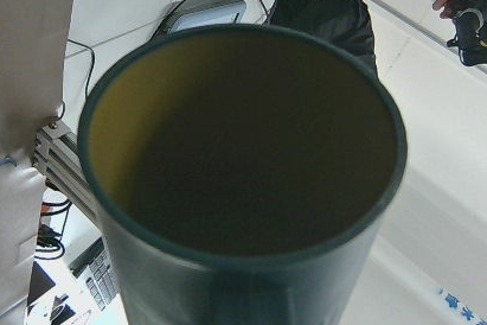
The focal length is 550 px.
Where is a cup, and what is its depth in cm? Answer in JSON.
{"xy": [245, 259], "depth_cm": 10.5}
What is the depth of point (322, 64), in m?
0.151
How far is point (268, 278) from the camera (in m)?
0.105
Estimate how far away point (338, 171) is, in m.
0.158
